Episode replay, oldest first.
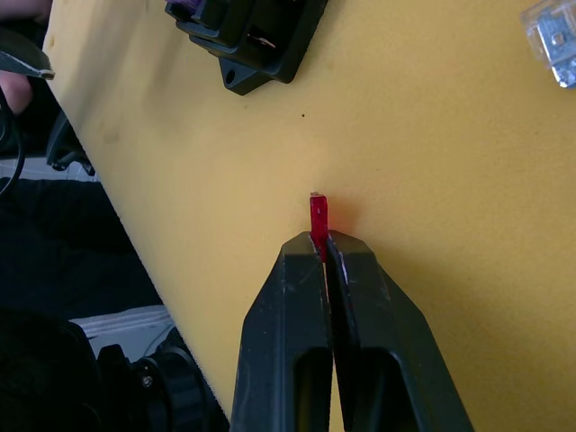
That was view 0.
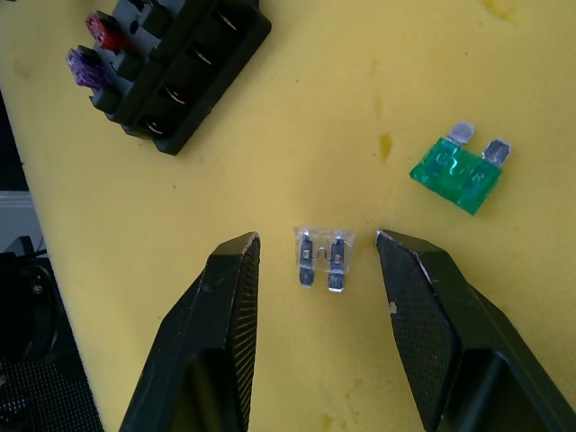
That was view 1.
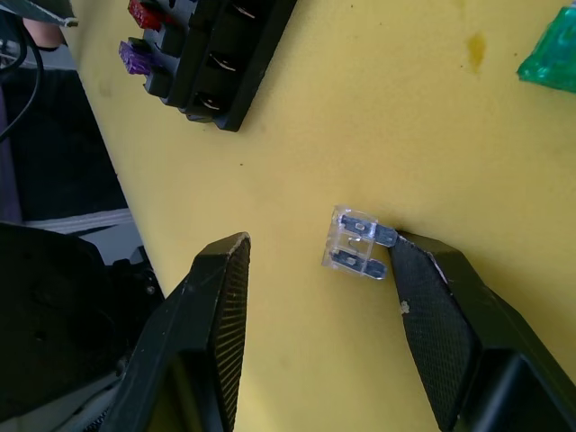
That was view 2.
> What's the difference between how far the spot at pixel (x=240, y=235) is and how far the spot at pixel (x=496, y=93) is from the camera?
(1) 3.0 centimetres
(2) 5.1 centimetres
(1) 3.0 centimetres
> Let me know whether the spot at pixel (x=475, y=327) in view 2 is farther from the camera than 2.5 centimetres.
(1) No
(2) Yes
(2) Yes
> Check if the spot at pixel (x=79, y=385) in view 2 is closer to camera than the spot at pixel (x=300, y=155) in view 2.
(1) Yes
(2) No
(2) No
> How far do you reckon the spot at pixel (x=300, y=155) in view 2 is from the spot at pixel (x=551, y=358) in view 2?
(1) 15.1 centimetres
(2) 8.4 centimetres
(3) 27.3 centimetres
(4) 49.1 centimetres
(2) 8.4 centimetres
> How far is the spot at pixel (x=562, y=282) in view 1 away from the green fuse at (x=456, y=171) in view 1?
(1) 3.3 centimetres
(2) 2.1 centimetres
(1) 3.3 centimetres
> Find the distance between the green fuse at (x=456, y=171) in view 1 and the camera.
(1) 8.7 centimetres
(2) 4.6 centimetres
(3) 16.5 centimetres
(1) 8.7 centimetres
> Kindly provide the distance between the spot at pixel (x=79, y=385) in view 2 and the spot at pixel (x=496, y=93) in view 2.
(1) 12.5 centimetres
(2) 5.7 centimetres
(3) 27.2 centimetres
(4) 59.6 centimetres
(3) 27.2 centimetres
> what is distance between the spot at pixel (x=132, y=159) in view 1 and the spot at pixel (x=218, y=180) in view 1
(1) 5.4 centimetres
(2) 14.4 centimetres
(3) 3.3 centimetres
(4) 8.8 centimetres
(1) 5.4 centimetres
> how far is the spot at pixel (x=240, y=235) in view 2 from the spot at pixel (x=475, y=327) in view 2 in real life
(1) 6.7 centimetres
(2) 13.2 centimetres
(1) 6.7 centimetres
